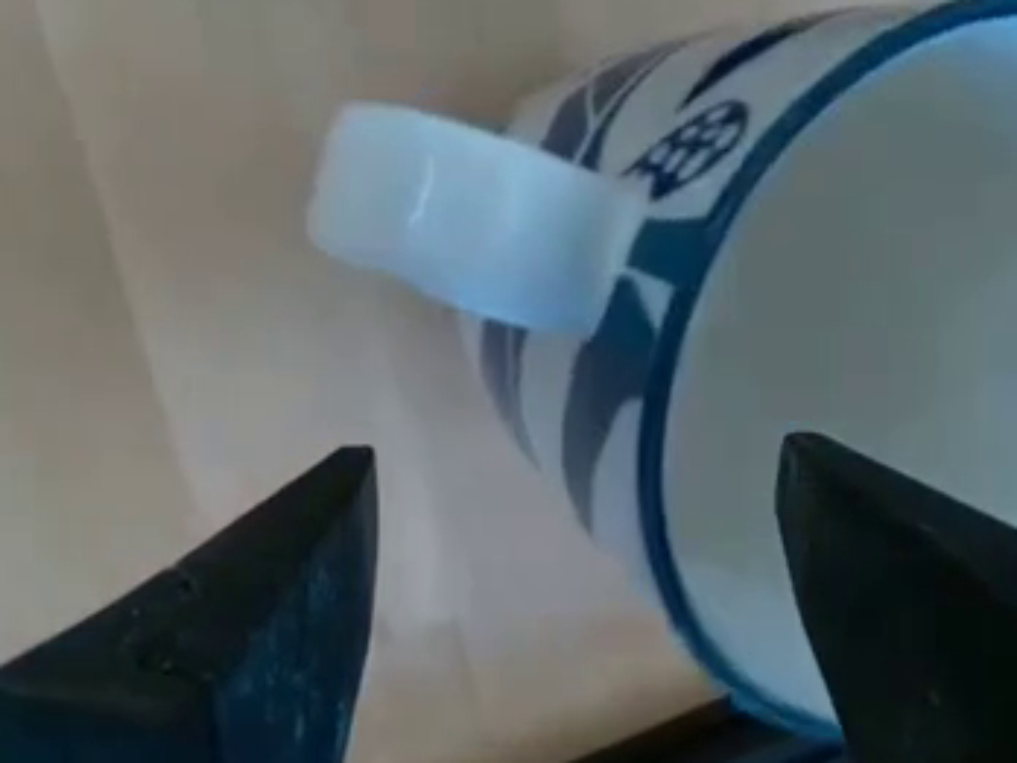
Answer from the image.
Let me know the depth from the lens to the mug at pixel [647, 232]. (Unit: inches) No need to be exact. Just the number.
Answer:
4
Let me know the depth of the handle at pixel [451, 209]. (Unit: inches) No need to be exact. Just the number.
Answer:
4
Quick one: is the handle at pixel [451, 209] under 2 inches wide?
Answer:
Yep.
